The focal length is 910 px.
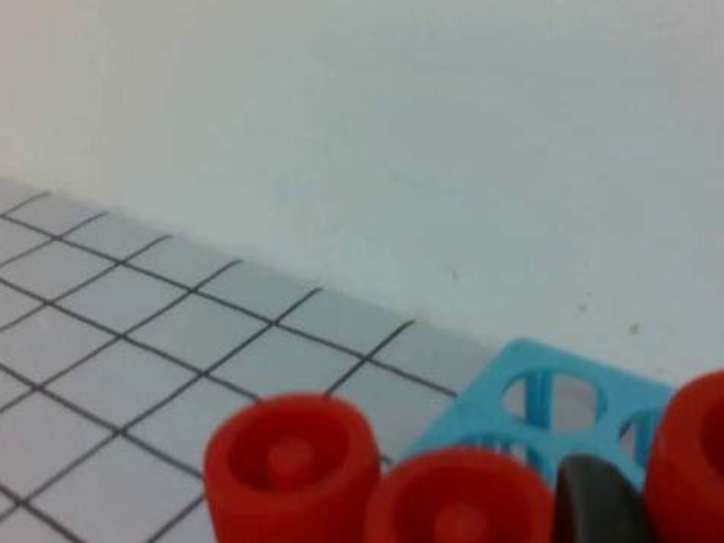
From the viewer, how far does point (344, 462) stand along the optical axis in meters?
0.152

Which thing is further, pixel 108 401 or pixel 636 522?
pixel 108 401

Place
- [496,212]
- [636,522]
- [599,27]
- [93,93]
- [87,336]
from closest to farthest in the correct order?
[636,522] < [599,27] < [496,212] < [87,336] < [93,93]

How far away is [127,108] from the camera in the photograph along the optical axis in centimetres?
40.1

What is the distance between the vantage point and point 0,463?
0.993 feet

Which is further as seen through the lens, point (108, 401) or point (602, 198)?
point (108, 401)

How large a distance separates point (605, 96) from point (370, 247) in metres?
0.116

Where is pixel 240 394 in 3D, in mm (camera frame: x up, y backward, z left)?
(-44, -325, 43)

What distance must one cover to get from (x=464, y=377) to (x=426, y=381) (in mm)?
13

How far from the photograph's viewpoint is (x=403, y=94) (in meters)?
0.308

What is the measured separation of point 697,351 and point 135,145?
25.4 cm

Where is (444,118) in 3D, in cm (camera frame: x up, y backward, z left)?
(5.1, -30.3, -2.7)

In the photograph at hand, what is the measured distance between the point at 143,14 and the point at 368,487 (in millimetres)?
274

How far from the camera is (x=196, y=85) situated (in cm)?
36.8

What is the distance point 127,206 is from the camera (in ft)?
1.430

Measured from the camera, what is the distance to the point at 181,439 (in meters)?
0.307

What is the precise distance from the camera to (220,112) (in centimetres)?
36.7
